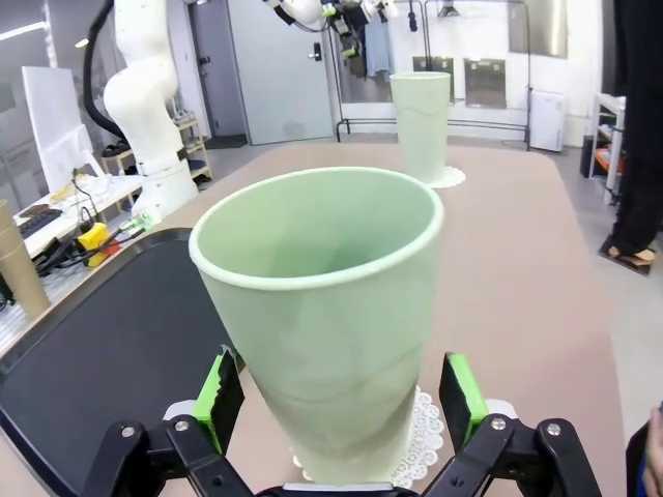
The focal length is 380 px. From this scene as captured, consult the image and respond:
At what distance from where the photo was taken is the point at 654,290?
4.633ft

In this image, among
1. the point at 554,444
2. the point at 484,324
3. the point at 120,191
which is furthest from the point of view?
the point at 120,191

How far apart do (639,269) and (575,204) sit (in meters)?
0.789

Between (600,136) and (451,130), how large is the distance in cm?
161.7

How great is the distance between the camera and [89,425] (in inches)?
8.94

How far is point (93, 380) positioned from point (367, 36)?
372.4 cm

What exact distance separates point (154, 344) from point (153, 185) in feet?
1.725

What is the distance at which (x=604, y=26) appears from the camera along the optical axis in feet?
7.867

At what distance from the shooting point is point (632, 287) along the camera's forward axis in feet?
4.832

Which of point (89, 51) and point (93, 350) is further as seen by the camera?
point (89, 51)

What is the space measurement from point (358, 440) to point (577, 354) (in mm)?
200

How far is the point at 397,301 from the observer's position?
4.00 inches

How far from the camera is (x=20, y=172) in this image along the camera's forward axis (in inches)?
84.90

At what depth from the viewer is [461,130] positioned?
3576mm

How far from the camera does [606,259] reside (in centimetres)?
168.9

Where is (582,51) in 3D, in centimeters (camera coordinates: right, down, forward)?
(238.1, -202.2, 264.5)

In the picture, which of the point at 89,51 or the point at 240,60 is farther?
the point at 240,60

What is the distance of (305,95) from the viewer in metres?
3.899

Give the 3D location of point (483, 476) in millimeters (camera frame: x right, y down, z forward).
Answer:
(33, 48, 70)

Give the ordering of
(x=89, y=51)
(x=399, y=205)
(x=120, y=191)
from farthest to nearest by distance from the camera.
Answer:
(x=120, y=191) → (x=89, y=51) → (x=399, y=205)

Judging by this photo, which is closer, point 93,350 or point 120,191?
point 93,350

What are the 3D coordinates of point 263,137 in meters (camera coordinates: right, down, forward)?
(-0.860, -1.498, 4.316)

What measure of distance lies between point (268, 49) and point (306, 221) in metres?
4.275
